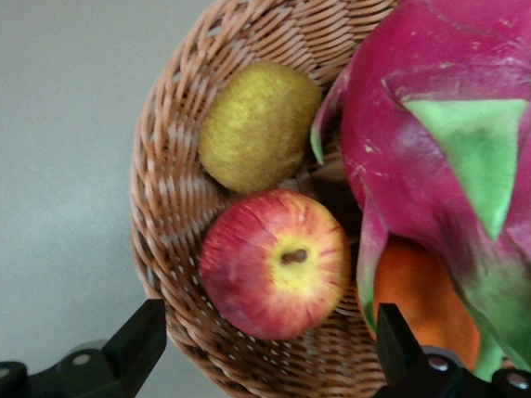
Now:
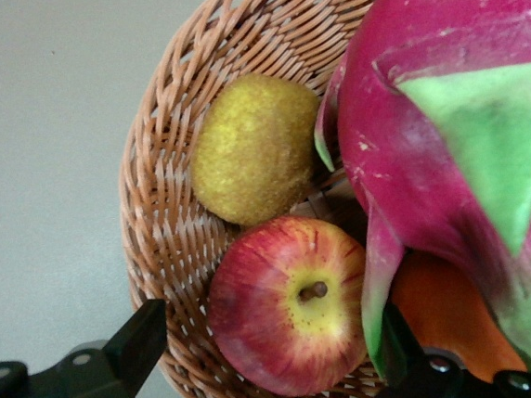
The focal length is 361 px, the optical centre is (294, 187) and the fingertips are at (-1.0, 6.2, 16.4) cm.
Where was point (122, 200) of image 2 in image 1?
[135, 151]
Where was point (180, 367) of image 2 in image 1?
[169, 306]
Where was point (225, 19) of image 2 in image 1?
[254, 5]
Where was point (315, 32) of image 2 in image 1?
[326, 30]
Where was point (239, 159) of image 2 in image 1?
[247, 135]
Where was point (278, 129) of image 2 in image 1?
[284, 115]
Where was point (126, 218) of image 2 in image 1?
[137, 168]
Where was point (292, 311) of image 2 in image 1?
[274, 269]
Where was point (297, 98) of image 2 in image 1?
[304, 90]
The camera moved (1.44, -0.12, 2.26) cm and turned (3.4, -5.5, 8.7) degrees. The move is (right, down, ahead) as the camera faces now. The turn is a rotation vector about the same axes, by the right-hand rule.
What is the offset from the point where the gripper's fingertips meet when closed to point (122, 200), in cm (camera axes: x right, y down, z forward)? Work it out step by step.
Same point in image 1: (135, 151)
Lens distortion: small
Corrected for the turn = (135, 151) rotated by (-3.4, 5.5, -8.7) degrees = (173, 194)
Disparity in x = 173 - 122 = 51 px
Pixels from centre = 173 - 294 = -121 px
Depth = (focal length * move right - pixels from centre * move ahead) / disparity = (361 * 1.44 - (-121) * 2.26) / 51 = (519.84 - (-273.46)) / 51 = 793.3 / 51 = 15.6 cm
Right of the camera = (x - centre x) * depth / focal length = (122 - 294) * 15.6 / 361 = -7.4 cm
Down from the camera = (y - centre y) * depth / focal length = (200 - 187) * 15.6 / 361 = 0.6 cm
Offset = (right, down, depth) - fingertips = (-7.4, 0.6, 15.6) - (-1.0, 6.2, 16.4) = (-6.4, -5.6, -0.8) cm
Between the fingers? no
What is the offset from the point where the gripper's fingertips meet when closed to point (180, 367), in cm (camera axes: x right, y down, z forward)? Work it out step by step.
Same point in image 1: (169, 306)
Lens distortion: small
Corrected for the turn = (169, 306) rotated by (-3.4, 5.5, -8.7) degrees = (225, 342)
Disparity in x = 225 - 180 = 45 px
Pixels from centre = 225 - 294 = -69 px
Depth = (focal length * move right - pixels from centre * move ahead) / disparity = (361 * 1.44 - (-69) * 2.26) / 45 = (519.84 - (-155.94)) / 45 = 675.78 / 45 = 15.0 cm
Right of the camera = (x - centre x) * depth / focal length = (180 - 294) * 15.0 / 361 = -4.7 cm
Down from the camera = (y - centre y) * depth / focal length = (367 - 187) * 15.0 / 361 = 7.5 cm
Offset = (right, down, depth) - fingertips = (-4.7, 7.5, 15.0) - (-1.0, 6.2, 16.4) = (-3.7, 1.3, -1.4) cm
Between the fingers? maybe
